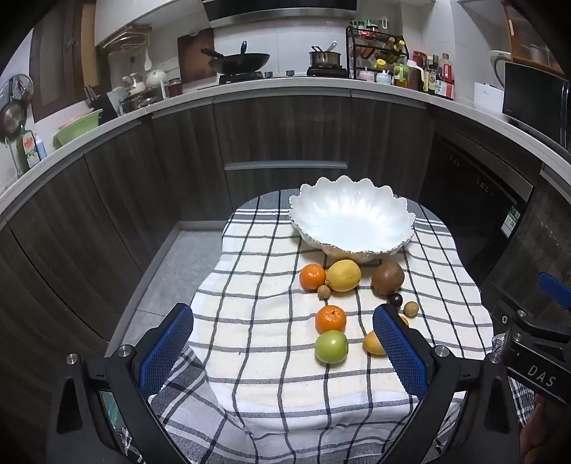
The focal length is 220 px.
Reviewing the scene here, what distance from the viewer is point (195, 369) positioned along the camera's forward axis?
0.253 metres

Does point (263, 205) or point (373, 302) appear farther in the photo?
point (263, 205)

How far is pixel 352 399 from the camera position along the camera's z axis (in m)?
0.231

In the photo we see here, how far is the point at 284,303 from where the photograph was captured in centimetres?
36.3

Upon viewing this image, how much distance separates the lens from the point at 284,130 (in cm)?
86.8

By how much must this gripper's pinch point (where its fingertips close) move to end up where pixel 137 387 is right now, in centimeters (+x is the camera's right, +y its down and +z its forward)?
(-4.5, 1.0, -8.5)

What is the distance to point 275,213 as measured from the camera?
56.7cm

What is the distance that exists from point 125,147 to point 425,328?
1.192 meters

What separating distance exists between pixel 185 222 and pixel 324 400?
1.273 m

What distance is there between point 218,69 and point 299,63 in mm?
535

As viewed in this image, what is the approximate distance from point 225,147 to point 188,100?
29.5 centimetres

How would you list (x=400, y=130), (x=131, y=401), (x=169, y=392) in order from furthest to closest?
(x=400, y=130) → (x=169, y=392) → (x=131, y=401)

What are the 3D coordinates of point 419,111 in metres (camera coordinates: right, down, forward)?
(0.601, -0.580, 0.704)

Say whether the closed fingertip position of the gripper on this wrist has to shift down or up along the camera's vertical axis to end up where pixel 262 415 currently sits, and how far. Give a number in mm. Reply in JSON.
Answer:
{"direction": "down", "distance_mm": 194}

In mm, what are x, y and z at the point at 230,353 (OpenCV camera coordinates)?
(-80, 168, 297)

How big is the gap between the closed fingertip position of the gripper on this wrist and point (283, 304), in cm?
24.2

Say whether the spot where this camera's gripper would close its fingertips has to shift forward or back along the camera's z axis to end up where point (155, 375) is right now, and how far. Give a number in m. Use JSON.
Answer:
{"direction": "back", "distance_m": 0.071}

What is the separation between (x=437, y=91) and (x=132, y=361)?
1228mm

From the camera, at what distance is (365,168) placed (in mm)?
943

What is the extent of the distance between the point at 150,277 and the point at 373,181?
1.240 metres

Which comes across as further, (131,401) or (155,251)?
(155,251)

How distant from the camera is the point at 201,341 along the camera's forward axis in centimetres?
31.1

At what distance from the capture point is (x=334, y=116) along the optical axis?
31.52 inches

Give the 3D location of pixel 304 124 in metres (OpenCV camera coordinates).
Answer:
(0.093, -0.504, 0.841)

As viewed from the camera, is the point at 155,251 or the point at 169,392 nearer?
the point at 169,392

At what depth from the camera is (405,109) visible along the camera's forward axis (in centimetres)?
71.3

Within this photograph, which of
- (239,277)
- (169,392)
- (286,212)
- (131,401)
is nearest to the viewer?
(131,401)
